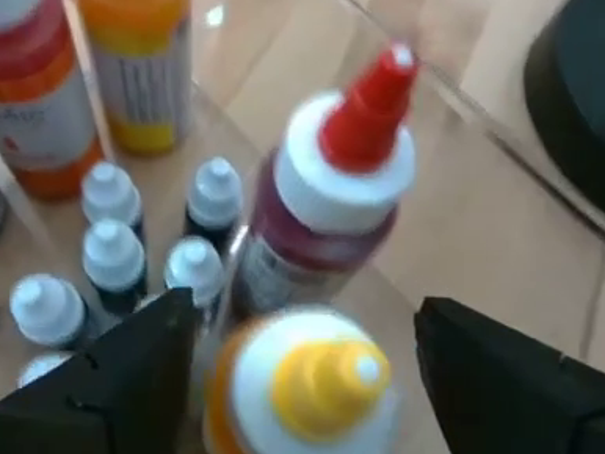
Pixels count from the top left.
The yellow-capped bottle at (298,396) sideways from the fingers: how far? left: 0.5 centimetres
I want to know the distance between the gripper fingertips and the red nozzle. 4.1 centimetres
Give the vertical distance between the gripper's pointing direction and the red-orange bottle at (8,71) in the hand-mounted camera view. up: 4.8 centimetres
How far would my fingertips travel in a straight line to get to the orange bottle at (135,39)? 9.5 centimetres
gripper has to go right for the red-orange bottle at (8,71)? no
Approach-axis distance from fingertips to the red-orange bottle at (8,71), please. 3.8 centimetres
